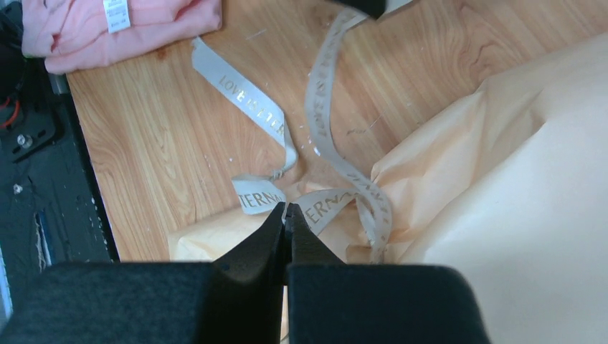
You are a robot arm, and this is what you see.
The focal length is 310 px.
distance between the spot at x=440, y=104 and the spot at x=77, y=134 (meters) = 0.363
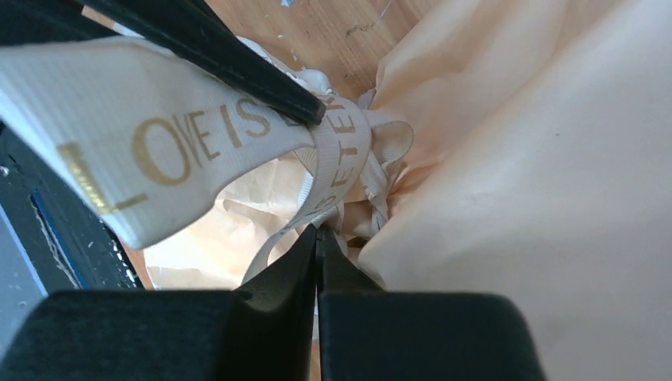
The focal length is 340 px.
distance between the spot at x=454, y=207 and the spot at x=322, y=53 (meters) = 0.120
